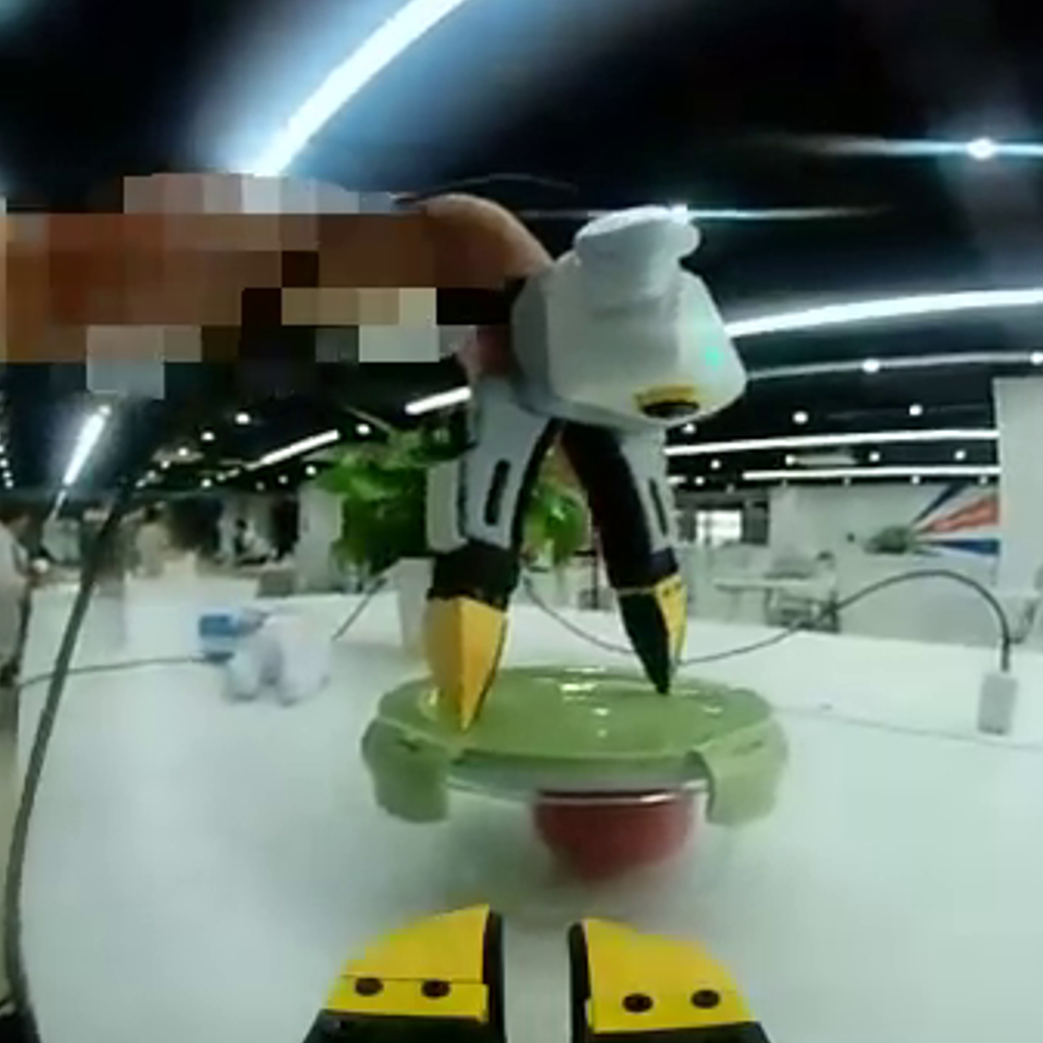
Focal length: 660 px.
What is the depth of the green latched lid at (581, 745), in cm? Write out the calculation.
Physical size ≈ 15.7 cm
Edges: (363, 743), (784, 747)
Apparent size = √((784 − 363)² + (747 − 743)²) = 421 px
Distance = focal length × physical size ÷ apparent size = 660 × 15.7 ÷ 421 = 24.6 cm
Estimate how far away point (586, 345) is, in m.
0.219
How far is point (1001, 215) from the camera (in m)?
2.541
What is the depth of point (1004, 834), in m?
0.274
